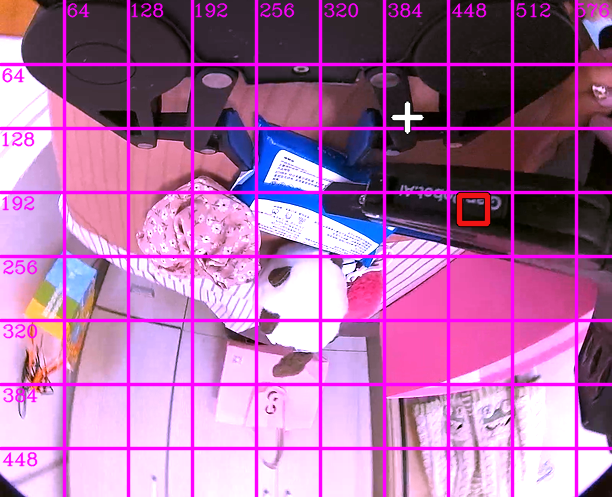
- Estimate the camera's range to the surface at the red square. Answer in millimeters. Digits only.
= 62
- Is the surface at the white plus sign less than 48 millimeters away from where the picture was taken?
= no
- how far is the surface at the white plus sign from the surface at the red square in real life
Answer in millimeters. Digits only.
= 32
